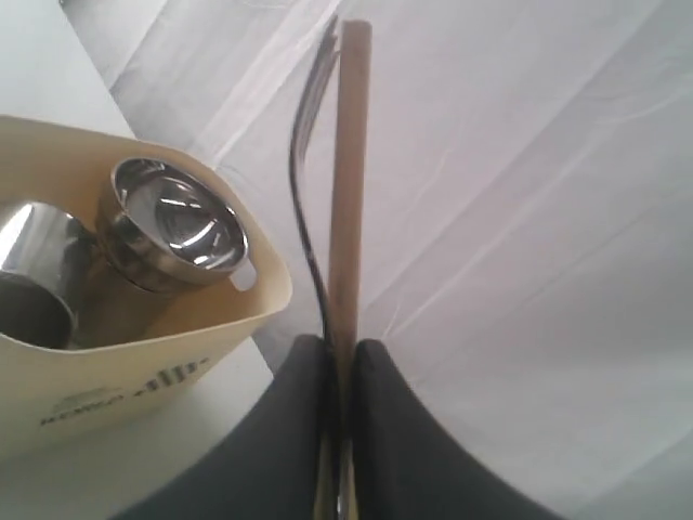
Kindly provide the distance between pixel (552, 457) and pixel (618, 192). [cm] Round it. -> Approx. 24 cm
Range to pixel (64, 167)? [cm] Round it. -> Approx. 39 cm
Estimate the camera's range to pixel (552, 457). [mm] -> Approx. 477 mm
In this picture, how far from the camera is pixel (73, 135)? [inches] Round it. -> Approx. 15 in
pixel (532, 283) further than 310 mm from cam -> Yes
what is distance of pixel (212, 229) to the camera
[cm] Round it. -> Approx. 44 cm
